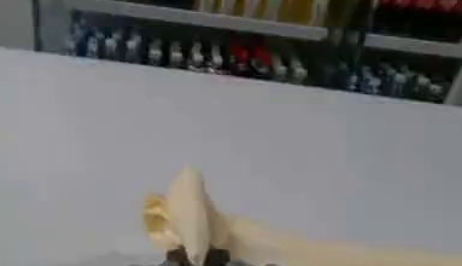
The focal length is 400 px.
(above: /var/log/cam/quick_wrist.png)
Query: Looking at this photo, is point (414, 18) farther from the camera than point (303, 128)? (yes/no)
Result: yes
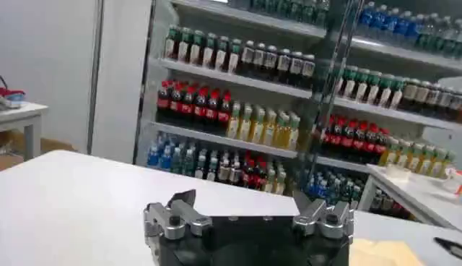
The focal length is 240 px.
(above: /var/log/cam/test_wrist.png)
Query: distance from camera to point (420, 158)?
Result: about 1.43 m
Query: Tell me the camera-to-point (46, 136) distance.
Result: about 2.03 m
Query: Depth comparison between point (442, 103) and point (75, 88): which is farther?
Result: point (75, 88)
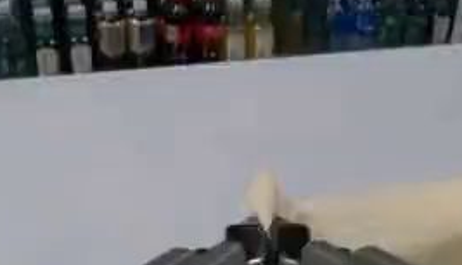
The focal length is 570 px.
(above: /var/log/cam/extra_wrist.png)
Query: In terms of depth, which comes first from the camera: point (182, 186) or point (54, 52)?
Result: point (182, 186)
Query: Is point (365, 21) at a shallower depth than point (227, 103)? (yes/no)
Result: no
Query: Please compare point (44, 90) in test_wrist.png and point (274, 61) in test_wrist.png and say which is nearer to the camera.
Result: point (274, 61) in test_wrist.png
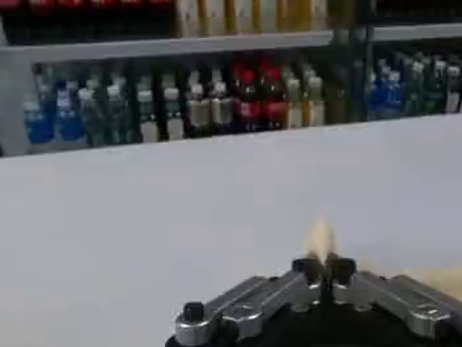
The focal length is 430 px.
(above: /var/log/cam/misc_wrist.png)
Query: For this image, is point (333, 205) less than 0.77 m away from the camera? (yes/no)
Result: yes
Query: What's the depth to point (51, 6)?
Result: about 1.13 m
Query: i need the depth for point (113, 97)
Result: about 1.23 m
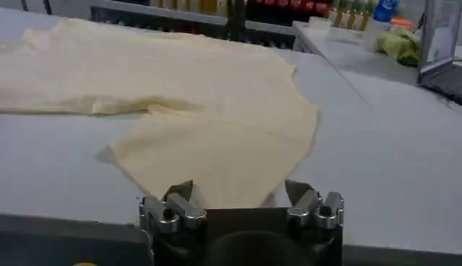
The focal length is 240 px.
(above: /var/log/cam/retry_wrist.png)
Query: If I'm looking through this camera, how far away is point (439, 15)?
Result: about 0.53 m
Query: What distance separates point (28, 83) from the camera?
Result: about 0.29 m
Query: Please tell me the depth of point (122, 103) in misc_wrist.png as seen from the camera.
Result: about 1.24 m
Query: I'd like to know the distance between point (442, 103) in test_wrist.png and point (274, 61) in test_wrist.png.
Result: about 1.03 m
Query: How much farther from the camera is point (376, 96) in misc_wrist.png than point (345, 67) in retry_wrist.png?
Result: 0.79 m
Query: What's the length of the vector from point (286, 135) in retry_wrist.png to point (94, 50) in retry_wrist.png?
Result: about 0.35 m
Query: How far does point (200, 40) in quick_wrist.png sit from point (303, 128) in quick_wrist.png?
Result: about 1.10 m
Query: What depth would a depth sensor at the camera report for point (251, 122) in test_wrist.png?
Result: about 1.41 m
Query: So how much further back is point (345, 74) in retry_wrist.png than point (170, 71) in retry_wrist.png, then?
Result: about 0.11 m
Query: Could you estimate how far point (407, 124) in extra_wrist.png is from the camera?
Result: about 0.47 m
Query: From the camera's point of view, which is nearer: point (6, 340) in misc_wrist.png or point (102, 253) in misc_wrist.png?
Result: point (6, 340) in misc_wrist.png
